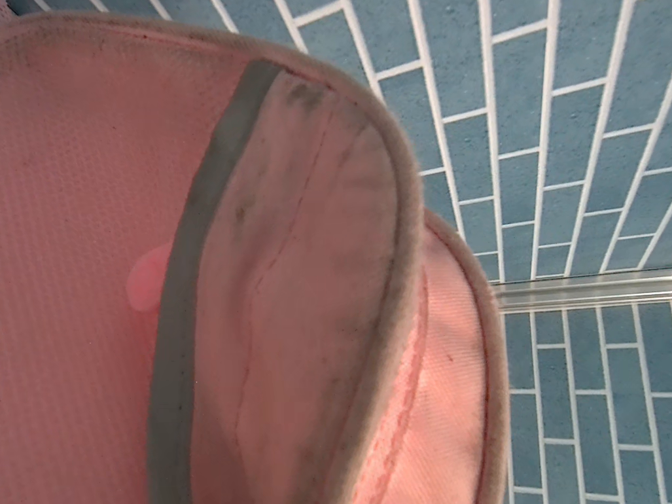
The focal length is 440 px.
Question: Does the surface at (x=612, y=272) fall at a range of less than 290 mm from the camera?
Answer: no

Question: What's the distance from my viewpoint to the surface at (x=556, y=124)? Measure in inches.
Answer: 16.2 in

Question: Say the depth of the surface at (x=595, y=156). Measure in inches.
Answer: 17.5 in

